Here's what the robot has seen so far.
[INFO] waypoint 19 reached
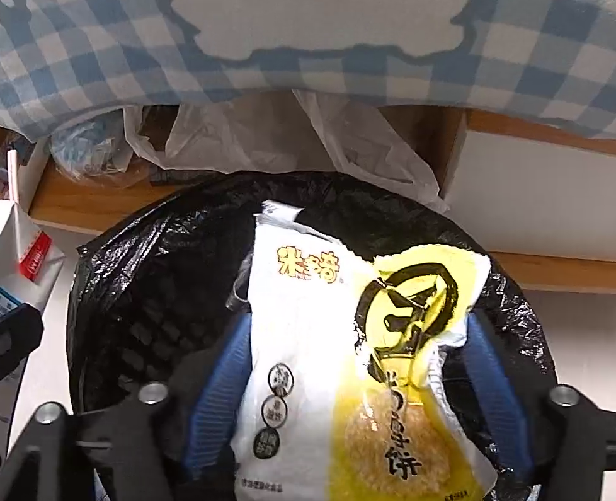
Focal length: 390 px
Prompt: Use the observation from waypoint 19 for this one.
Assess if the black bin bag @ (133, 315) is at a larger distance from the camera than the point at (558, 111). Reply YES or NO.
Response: YES

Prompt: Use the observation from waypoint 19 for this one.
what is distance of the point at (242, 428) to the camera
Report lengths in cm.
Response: Roughly 9 cm

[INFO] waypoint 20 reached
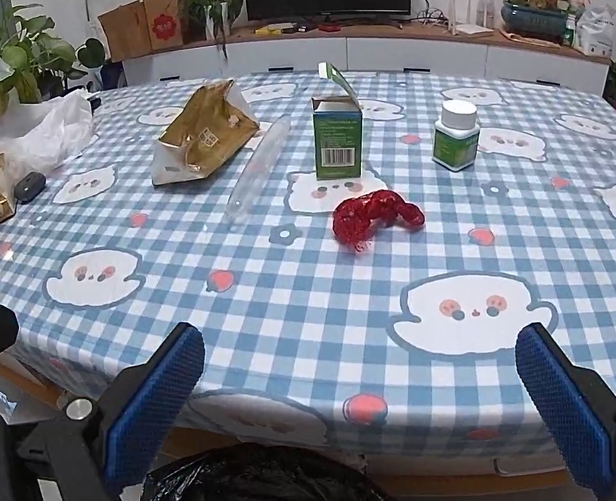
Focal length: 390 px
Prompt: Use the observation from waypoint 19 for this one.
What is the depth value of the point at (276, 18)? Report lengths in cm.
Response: Roughly 10 cm

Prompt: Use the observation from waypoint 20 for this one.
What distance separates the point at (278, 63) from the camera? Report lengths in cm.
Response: Roughly 152 cm

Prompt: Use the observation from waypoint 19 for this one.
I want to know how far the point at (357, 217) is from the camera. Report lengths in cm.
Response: Roughly 24 cm

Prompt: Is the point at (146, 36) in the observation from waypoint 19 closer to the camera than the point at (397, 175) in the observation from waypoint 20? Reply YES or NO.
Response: YES

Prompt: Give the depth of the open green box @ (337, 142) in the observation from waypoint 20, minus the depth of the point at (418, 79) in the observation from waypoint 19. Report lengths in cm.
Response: 25 cm

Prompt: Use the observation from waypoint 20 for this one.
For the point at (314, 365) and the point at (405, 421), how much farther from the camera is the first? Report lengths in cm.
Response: Roughly 3 cm

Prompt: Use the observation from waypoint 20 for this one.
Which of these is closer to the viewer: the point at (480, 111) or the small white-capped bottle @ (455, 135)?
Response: The small white-capped bottle @ (455, 135)

